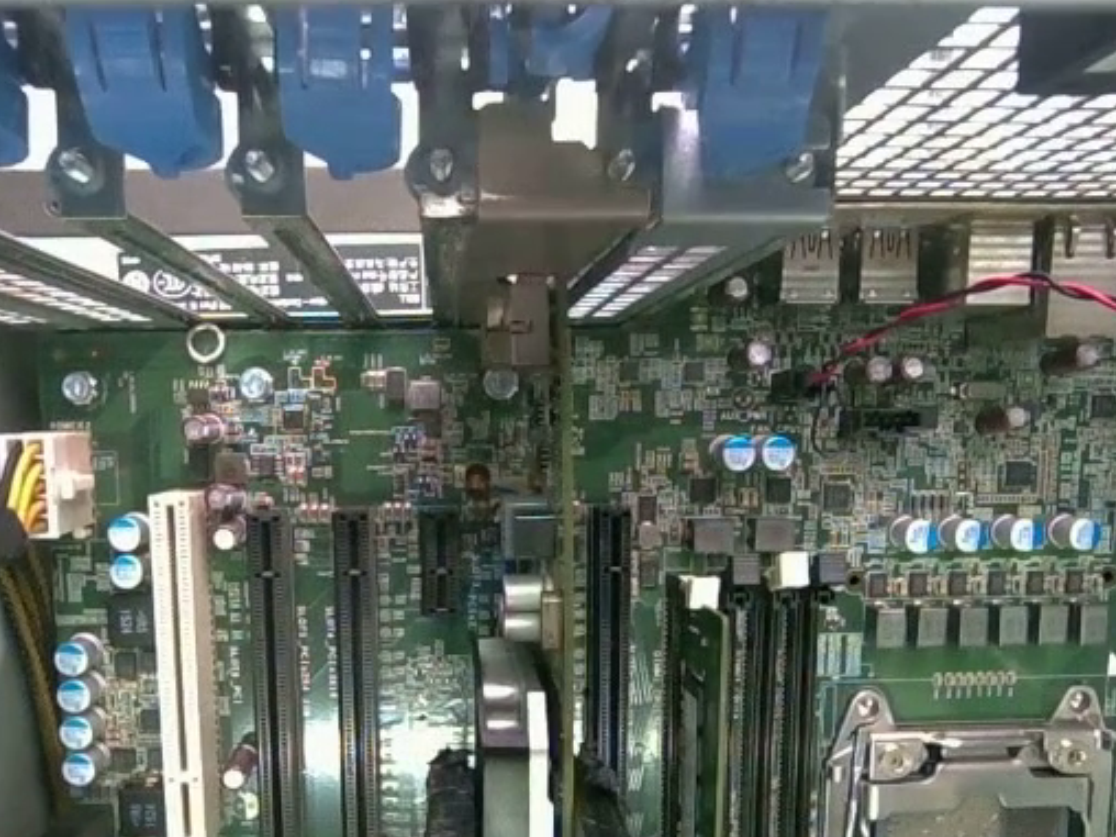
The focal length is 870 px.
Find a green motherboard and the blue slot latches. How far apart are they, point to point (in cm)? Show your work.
Green motherboard: at (350, 559), depth ≈ 21.0 cm
Blue slot latches: at (130, 86), depth ≈ 8.1 cm
Difference across the image ≈ 5.0 cm
Depth difference = 21.0 − 8.1 = 12.9 cm
Straight-line distance = √(difference across the image² + depth difference²) = √(5.0² + 12.9²) = 13.8 cm
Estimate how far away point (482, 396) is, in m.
0.207
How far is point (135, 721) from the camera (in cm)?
21.2
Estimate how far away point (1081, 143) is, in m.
0.136
